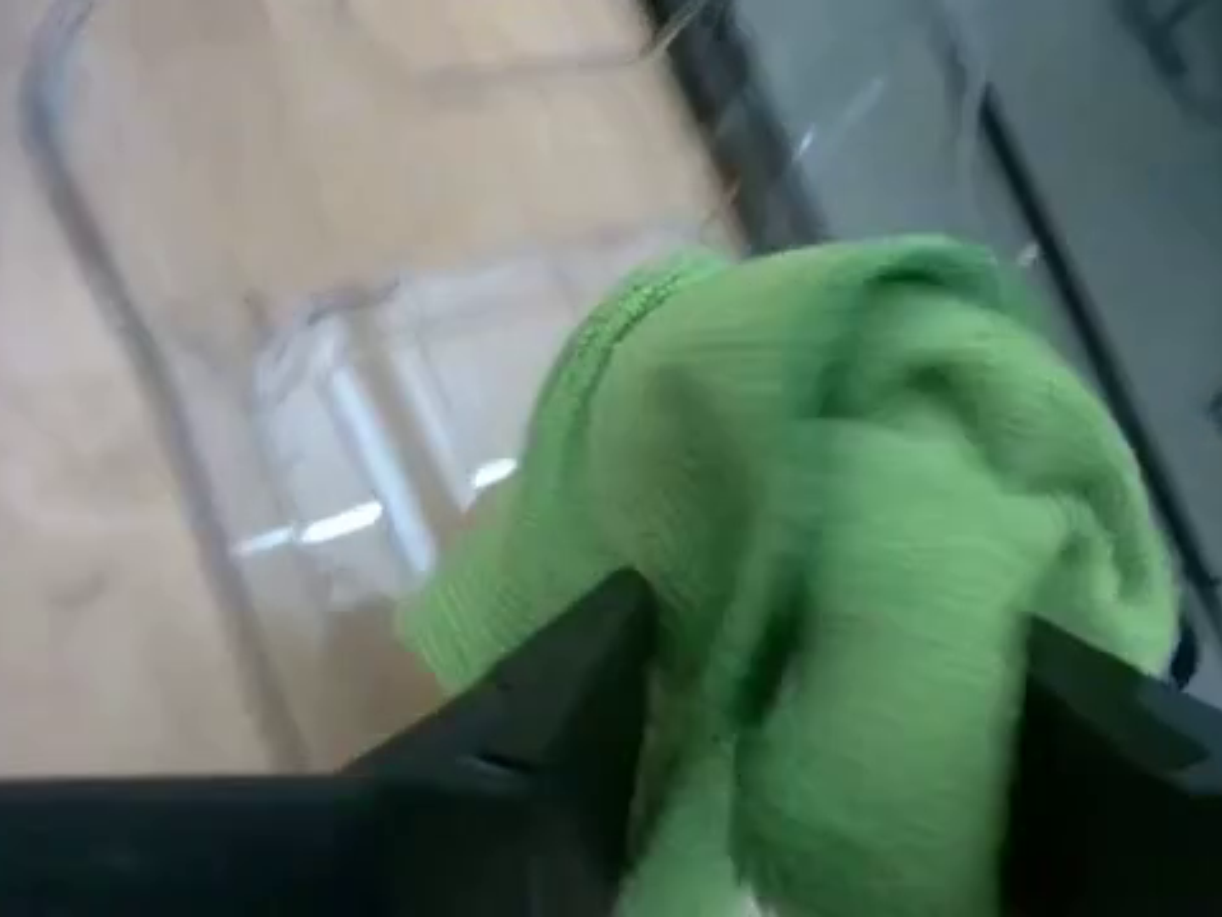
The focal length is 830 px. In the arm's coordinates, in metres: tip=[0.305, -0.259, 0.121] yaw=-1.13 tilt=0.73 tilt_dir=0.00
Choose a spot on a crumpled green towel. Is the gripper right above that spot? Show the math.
Crumpled green towel: pixel (854, 485)
Where the gripper would land: (786, 604)
Gap right in the image ≈ -0.008 m (measured parallel to the ground, though from here the point appears right of the landing spot)
Gap up in the image ≈ 0.007 m
Image right, in the arm's axes = (cos(yaw), sin(yaw)) = (cos(-1.13), sin(-1.13)) = (0.427, -0.904)
Image up, in the arm's axes = (-sin(yaw), cos(yaw)) = (0.904, 0.427)
Move = gap right * image right + gap up * image up = -0.008 * (0.427, -0.904) + 0.007 * (0.904, 0.427) = (0.003, 0.010) m
Goal = tip + move = (0.305, -0.259) + (0.003, 0.010) = (0.308, -0.249) m
Length of the move = sqrt(0.003^2 + 0.010^2) = 0.010 m
Lined up (within 0.02 m)? 0.010 < 0.02, so yes
